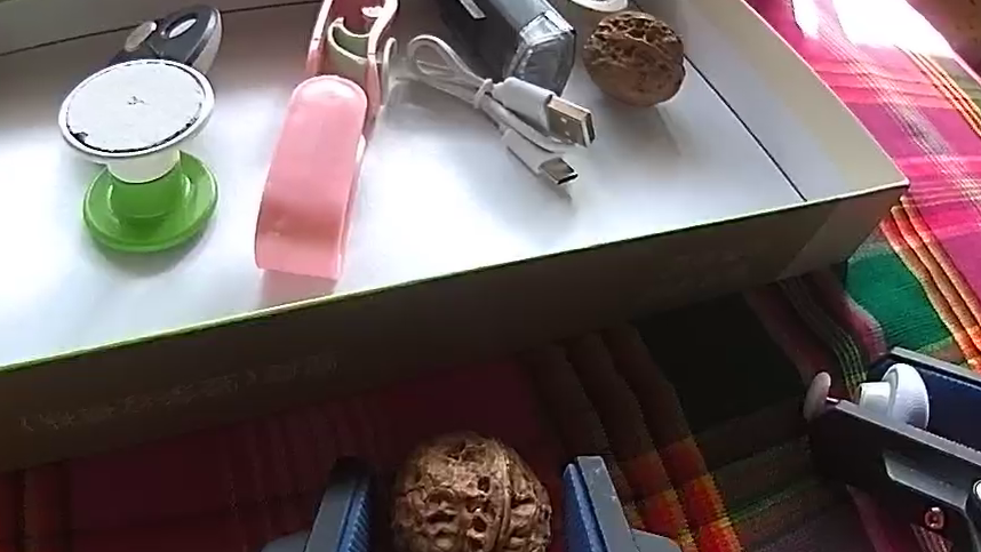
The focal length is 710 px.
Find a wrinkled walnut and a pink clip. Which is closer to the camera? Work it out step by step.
Wrinkled walnut: at (471, 512), depth ≈ 10.6 cm
Pink clip: at (311, 175), depth ≈ 14.1 cm
Compare the depths: 10.6 < 14.1
Closer to the camera: wrinkled walnut
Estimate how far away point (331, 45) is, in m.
0.184
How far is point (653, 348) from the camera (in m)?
0.160
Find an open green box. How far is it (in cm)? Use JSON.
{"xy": [355, 375], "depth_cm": 13.1}
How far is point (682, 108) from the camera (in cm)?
22.1
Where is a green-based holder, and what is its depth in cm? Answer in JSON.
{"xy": [143, 146], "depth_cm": 12.5}
